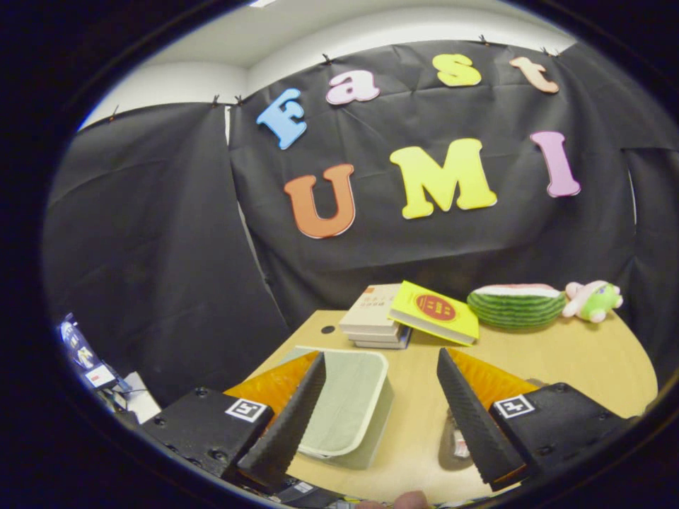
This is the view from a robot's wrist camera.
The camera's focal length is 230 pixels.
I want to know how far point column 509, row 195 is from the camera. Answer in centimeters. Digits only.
59.9
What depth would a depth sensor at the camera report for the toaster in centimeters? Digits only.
no toaster visible
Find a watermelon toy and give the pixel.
column 516, row 305
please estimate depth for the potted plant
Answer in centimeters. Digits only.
no potted plant in view
